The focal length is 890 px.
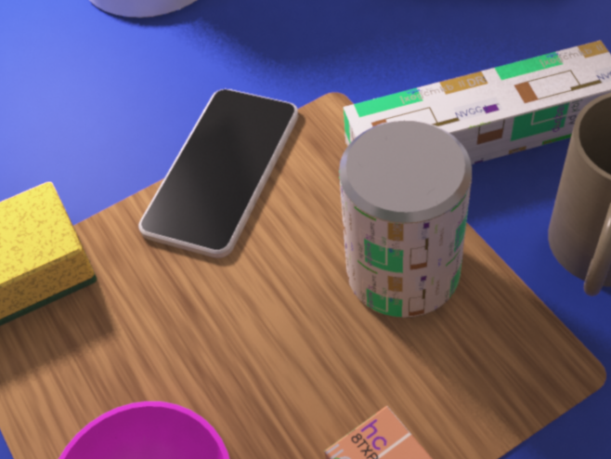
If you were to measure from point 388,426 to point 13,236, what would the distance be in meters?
0.290

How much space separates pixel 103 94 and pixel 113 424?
299 millimetres

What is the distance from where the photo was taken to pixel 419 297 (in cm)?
53.9

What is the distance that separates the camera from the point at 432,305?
1.811 ft

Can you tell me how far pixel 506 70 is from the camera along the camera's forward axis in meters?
0.625

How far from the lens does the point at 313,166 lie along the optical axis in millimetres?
641

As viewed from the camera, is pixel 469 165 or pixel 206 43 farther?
pixel 206 43

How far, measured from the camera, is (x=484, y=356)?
0.542 metres

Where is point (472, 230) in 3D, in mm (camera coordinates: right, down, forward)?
(112, 1, 597)

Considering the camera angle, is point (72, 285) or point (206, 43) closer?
point (72, 285)

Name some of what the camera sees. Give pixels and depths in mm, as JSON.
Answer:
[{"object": "box", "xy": [502, 101], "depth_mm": 608}, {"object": "mug", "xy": [594, 197], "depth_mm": 507}, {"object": "can", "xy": [404, 216], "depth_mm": 475}, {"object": "phone", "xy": [219, 173], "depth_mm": 634}]

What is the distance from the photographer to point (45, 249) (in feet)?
1.864

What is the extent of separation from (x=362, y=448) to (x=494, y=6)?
43.9 centimetres

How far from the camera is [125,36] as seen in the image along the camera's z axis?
0.740 m

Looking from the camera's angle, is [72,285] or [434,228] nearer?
[434,228]

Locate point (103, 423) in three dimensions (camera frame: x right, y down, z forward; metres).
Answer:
(-0.113, 0.109, 0.498)

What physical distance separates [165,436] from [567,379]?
240 mm

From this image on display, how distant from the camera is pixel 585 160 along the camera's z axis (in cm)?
49.8
